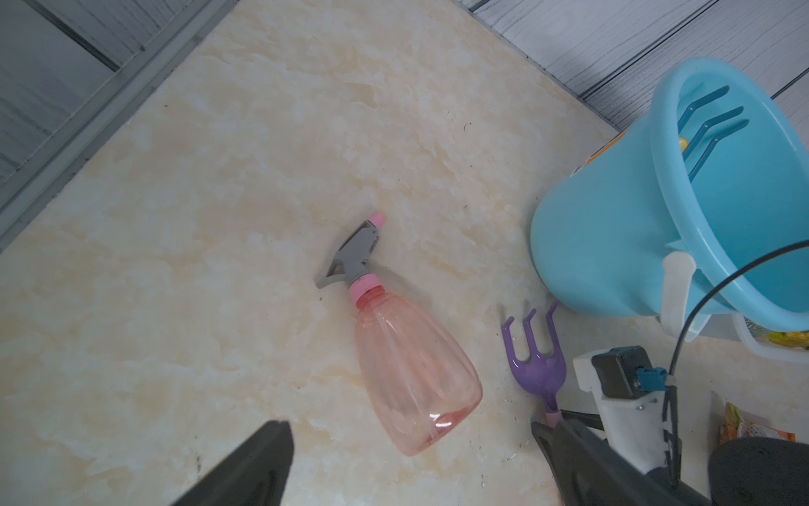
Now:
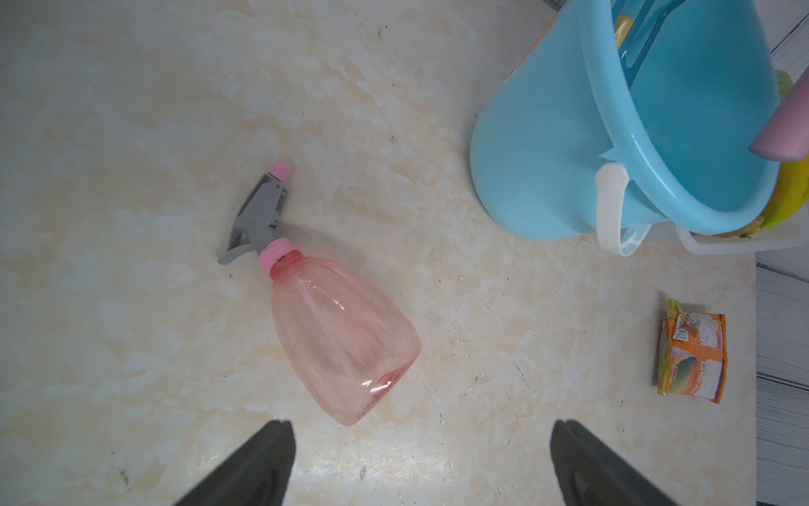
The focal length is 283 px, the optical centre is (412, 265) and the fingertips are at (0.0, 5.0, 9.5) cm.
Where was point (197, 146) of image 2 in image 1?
[318, 192]
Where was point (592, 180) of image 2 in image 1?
[657, 265]
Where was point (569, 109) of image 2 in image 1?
[636, 203]
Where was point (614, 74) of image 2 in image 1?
[682, 178]
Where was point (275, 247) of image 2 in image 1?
[366, 280]
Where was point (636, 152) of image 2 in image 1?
[701, 245]
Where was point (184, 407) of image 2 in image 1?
[260, 408]
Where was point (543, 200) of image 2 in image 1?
[603, 278]
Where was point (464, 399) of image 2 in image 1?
[507, 464]
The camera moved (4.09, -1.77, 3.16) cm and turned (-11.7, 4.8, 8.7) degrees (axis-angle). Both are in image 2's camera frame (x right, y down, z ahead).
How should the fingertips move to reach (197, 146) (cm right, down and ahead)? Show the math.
Match in image 1: (318, 192)
Lens distortion: small
Corrected for the turn = (318, 192) rotated by (11.7, -4.8, -8.7) degrees = (267, 142)
Parallax in x = 267 − 197 = 70 px
Pixels from centre = 267 − 412 = -145 px
Depth = (focal length × move right − pixels from centre × move ahead) / parallax = (283 × 4.09 − (-145) × 3.16) / 70 = (1157.47 − (-458.2)) / 70 = 1615.67 / 70 = 23.1 cm
Right of the camera ≈ -17.7 cm
Down from the camera ≈ -9.2 cm
From the fingertips = (right, down, depth) − fingertips = (-17.7, -9.2, 23.1) − (0.0, 5.0, 9.5) = (-17.7, -14.2, 13.6) cm
Between the fingers? no
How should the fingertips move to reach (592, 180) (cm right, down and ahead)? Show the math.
Match in image 1: (657, 265)
Lens distortion: small
Corrected for the turn = (657, 265) rotated by (11.7, -4.8, -8.7) degrees = (619, 174)
Parallax in x = 619 − 592 = 27 px
Pixels from centre = 619 − 412 = 207 px
Depth = (focal length × move right − pixels from centre × move ahead) / parallax = (283 × 4.09 − 207 × 3.16) / 27 = (1157.47 − 654.12) / 27 = 503.35 / 27 = 18.6 cm
Right of the camera ≈ 11.7 cm
Down from the camera ≈ -5.3 cm
From the fingertips = (right, down, depth) − fingertips = (11.7, -5.3, 18.6) − (0.0, 5.0, 9.5) = (11.7, -10.3, 9.1) cm
Between the fingers? no
